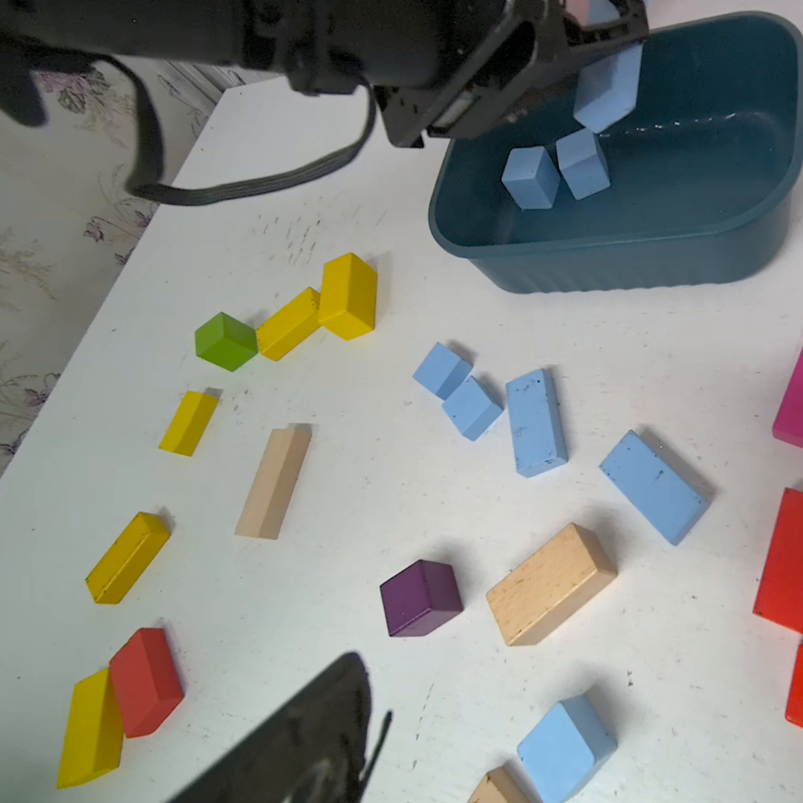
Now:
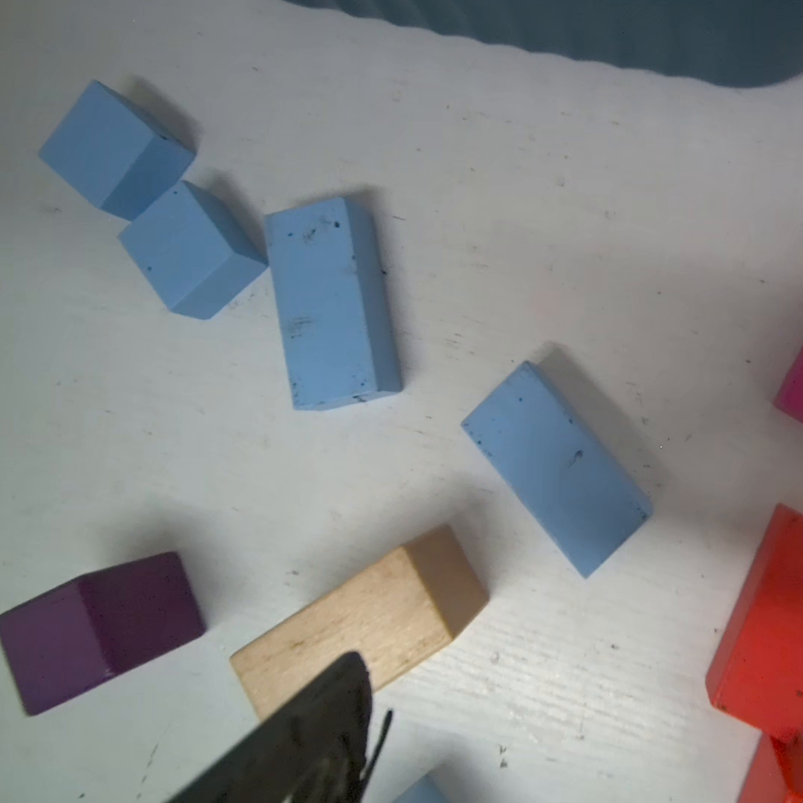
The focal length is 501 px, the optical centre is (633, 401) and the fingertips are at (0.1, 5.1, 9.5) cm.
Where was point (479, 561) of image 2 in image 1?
[610, 551]
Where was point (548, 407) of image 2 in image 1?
[643, 450]
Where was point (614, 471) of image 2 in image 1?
[683, 483]
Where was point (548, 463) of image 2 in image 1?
[645, 480]
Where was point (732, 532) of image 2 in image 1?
[759, 516]
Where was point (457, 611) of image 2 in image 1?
[596, 563]
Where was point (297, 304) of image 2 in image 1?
[519, 420]
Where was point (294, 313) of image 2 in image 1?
[518, 425]
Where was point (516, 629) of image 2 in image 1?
[634, 591]
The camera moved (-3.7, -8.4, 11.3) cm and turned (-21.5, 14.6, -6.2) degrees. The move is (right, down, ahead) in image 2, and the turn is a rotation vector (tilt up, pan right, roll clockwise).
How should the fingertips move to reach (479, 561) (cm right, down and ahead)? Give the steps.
In image 1: (610, 551)
Lens distortion: small
With the camera's turn undone = (610, 551) rotated by (21.5, -14.6, 6.2) degrees = (474, 350)
Disparity in y = 350 - 561 = -211 px
Pixels from centre = 350 - 401 = -51 px
Depth = (focal length · move down - pixels from centre · move ahead) / disparity = (501 · (-8.4) - (-51) · 11.3) / (-211) = (-4208.4 - (-576.3)) / (-211) = -3632.1 / (-211) = 17.2 cm
Right of the camera ≈ -5.3 cm
Down from the camera ≈ 5.2 cm
Offset = (right, down, depth) - fingertips = (-5.3, 5.2, 17.2) - (0.1, 5.1, 9.5) = (-5.4, 0.1, 7.7) cm
Would the fingertips close on that exact spot? no
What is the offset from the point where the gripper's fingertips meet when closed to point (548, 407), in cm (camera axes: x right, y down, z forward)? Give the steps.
In image 1: (643, 450)
Lens distortion: small
With the camera's turn undone = (643, 450) rotated by (21.5, -14.6, 6.2) degrees = (515, 250)
Disparity in y = 250 - 407 = -157 px
Pixels from centre = 250 - 401 = -151 px
Depth = (focal length · move down - pixels from centre · move ahead) / disparity = (501 · (-8.4) - (-151) · 11.3) / (-157) = (-4208.4 - (-1706.3)) / (-157) = -2502.1 / (-157) = 15.9 cm
Right of the camera = (x - centre x) · depth / focal length = (548 - 633) · 15.9 / 501 = -2.7 cm
Down from the camera = (y - centre y) · depth / focal length = (407 - 401) · 15.9 / 501 = 0.2 cm
Offset = (right, down, depth) - fingertips = (-2.7, 0.2, 15.9) - (0.1, 5.1, 9.5) = (-2.8, -4.9, 6.4) cm
Would the fingertips close on that exact spot? no
